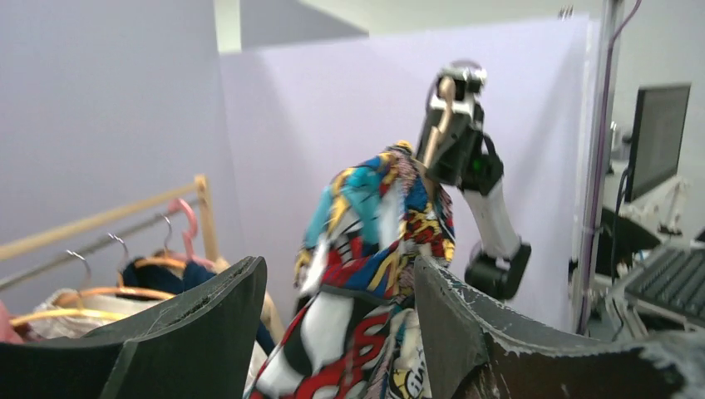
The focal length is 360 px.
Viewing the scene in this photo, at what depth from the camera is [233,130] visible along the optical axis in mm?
1168

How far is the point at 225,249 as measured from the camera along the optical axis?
1180 mm

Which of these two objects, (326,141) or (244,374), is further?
(326,141)

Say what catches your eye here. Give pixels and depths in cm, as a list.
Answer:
- shorts (374,242): 24.7 cm

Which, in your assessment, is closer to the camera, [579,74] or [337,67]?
[579,74]

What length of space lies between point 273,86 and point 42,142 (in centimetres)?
59.2

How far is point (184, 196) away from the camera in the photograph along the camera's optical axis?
2.299ft

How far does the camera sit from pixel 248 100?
1.12 meters

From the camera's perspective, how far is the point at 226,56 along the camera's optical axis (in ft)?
3.64

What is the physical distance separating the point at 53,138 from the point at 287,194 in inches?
23.89

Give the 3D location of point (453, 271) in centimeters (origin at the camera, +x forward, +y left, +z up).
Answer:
(99.6, -26.7, -19.1)

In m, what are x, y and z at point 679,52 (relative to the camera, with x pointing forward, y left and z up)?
(1.522, -1.383, 0.645)

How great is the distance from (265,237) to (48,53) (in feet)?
2.42

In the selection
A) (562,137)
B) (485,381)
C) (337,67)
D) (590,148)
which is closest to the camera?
(485,381)

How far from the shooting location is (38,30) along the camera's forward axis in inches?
26.09

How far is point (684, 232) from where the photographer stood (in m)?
1.55

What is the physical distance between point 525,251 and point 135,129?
921mm

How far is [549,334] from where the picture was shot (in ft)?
0.23
